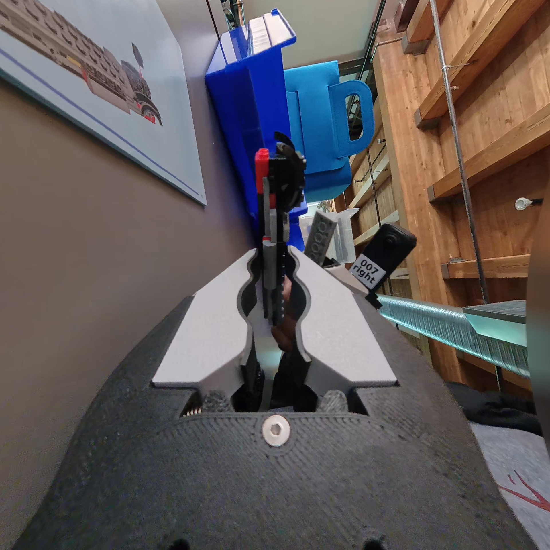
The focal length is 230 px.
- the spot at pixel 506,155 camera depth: 91 in
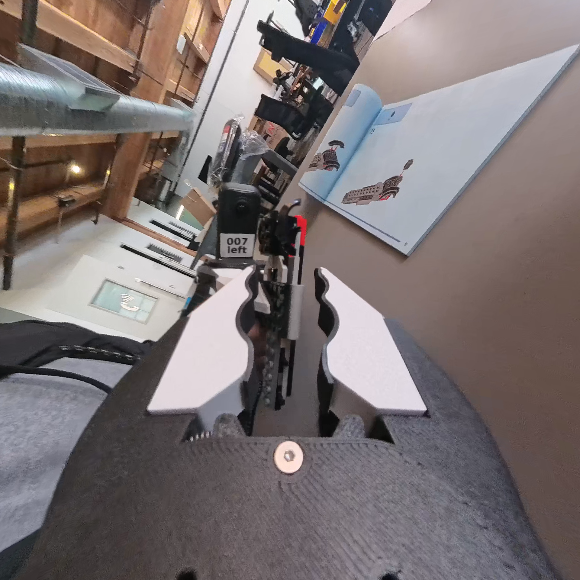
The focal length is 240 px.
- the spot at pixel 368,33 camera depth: 157 in
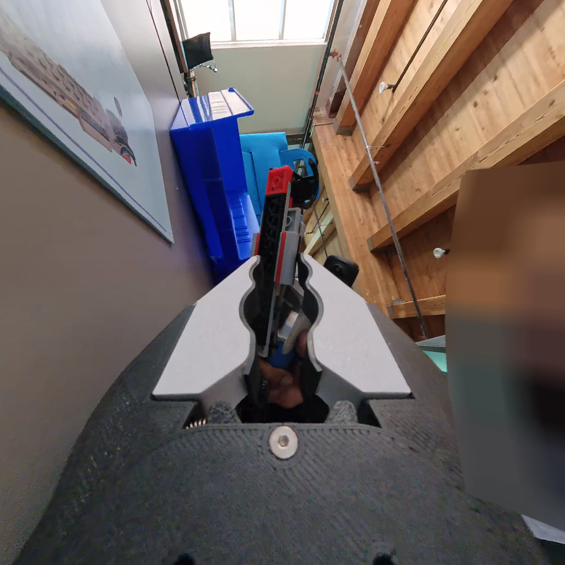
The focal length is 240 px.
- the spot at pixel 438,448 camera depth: 2 in
